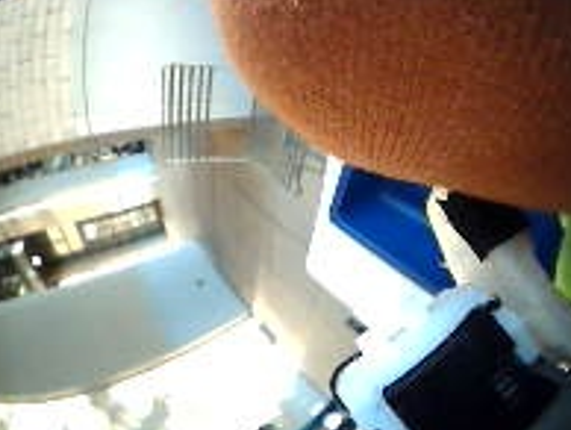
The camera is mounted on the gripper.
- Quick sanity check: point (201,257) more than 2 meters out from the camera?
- yes
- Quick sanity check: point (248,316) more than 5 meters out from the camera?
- no
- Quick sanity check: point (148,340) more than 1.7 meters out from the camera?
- yes
